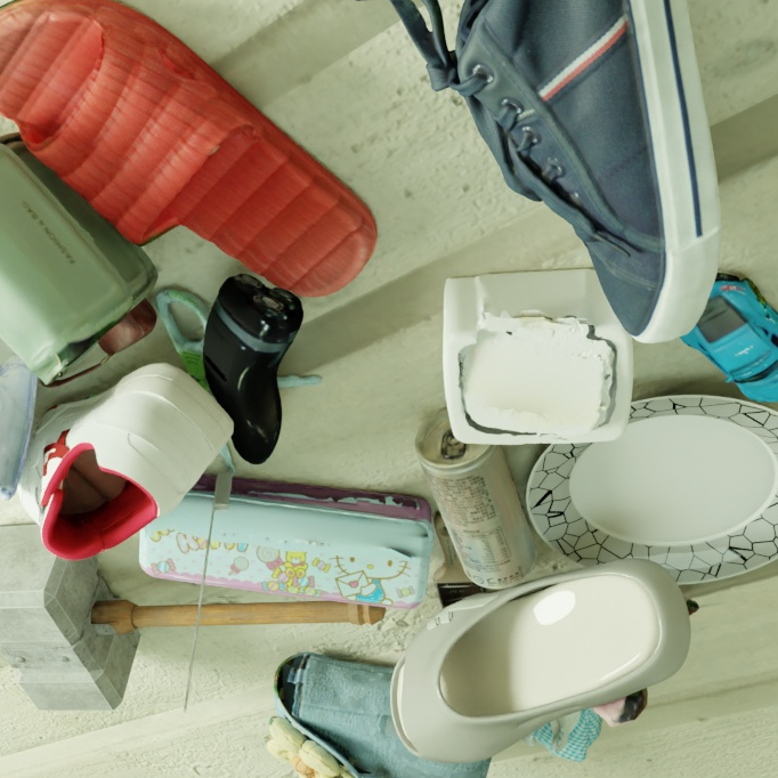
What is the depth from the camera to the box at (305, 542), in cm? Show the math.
Edges: (138, 532), (430, 564)
Real span across the line of sight ≈ 21.6 cm
Span in pixels = √((430 − 138)² + (564 − 532)²) = 294 px
Focal length ≈ 1050 px
Depth = focal length × real span ÷ span in pixels = 1050 × 21.6 ÷ 294 = 77.1 cm
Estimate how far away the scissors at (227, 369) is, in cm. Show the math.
Edges: (167, 286), (260, 464)
Real span across the line of sight ≈ 13.6 cm
Span in pixels = √((260 − 167)² + (464 − 286)²) = 201 px
Depth = focal length × real span ÷ span in pixels = 1050 × 13.6 ÷ 201 = 71.0 cm
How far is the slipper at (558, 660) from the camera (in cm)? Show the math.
Edges: (390, 713), (684, 595)
Real span across the line of sight ≈ 22.2 cm
Span in pixels = √((684 − 390)² + (713 − 595)²) = 317 px
Depth = focal length × real span ÷ span in pixels = 1050 × 22.2 ÷ 317 = 73.5 cm
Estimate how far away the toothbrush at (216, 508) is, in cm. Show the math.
Edges: (226, 465), (185, 711)
Real span across the line of sight ≈ 16.6 cm
Span in pixels = √((226 − 185)² + (711 − 465)²) = 249 px
Depth = focal length × real span ÷ span in pixels = 1050 × 16.6 ÷ 249 = 70.0 cm
